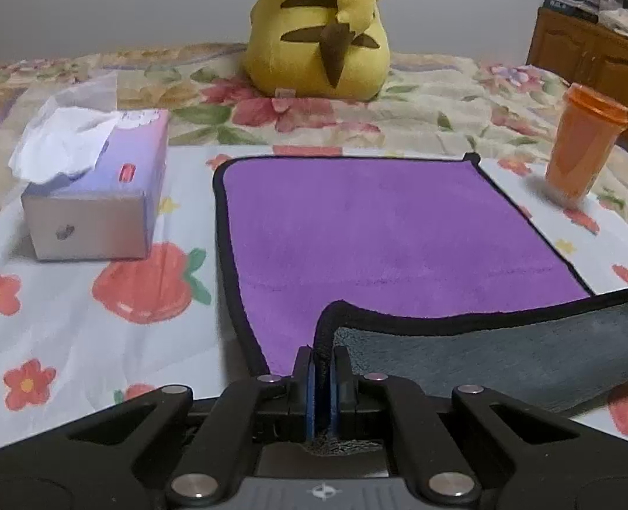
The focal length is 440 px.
<question>Give me the direct distance from the point at column 148, row 272 to the orange lidded cup at column 585, row 145.
[1] 82 cm
[2] 24 cm
[3] 44 cm</question>
<answer>3</answer>
<question>distance the purple towel at column 381, row 226 and the tissue box at column 94, row 197
[1] 22 cm
[2] 13 cm</question>
<answer>1</answer>
<question>What's the z-distance of the purple towel at column 381, row 226 from the camera?
[1] 19 cm
[2] 6 cm
[3] 35 cm
[4] 11 cm</question>
<answer>3</answer>
<question>What distance is the tissue box at column 94, row 197 from the camera at?
[1] 36 cm
[2] 25 cm</question>
<answer>2</answer>
<question>Depth of the orange lidded cup at column 585, row 145 from the viewer?
[1] 21 cm
[2] 39 cm</question>
<answer>2</answer>
<question>From the camera's point of view, which is nearer: the point at column 460, row 212 or the point at column 340, row 294?
[1] the point at column 340, row 294
[2] the point at column 460, row 212</question>
<answer>1</answer>
<question>depth from camera for the point at column 162, row 349
[1] 23 cm
[2] 37 cm</question>
<answer>1</answer>
<question>quick q: the point at column 188, row 3 under 300 cm from the cam?
[1] No
[2] Yes</question>
<answer>2</answer>
